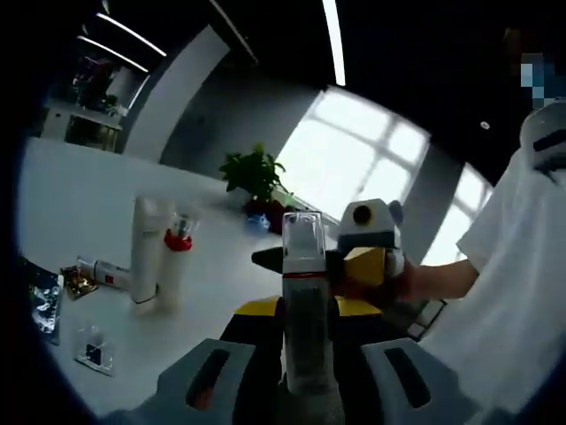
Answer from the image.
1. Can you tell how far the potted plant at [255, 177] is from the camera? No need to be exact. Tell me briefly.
Along the camera's viewing axis, the potted plant at [255, 177] is 91 centimetres out.
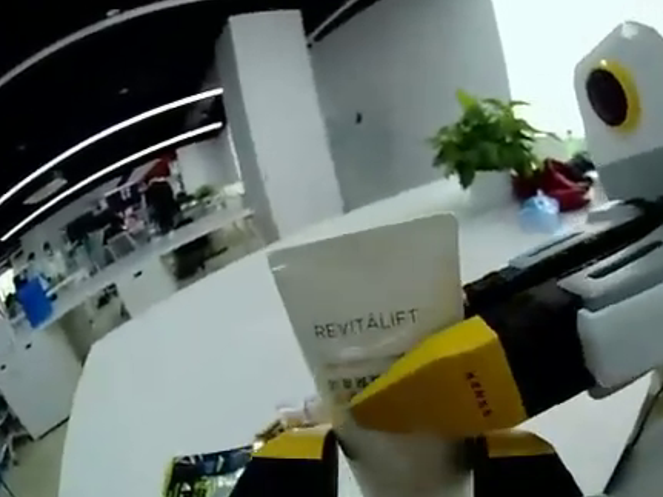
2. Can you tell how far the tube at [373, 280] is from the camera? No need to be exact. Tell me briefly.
Along the camera's viewing axis, the tube at [373, 280] is 9 centimetres out.
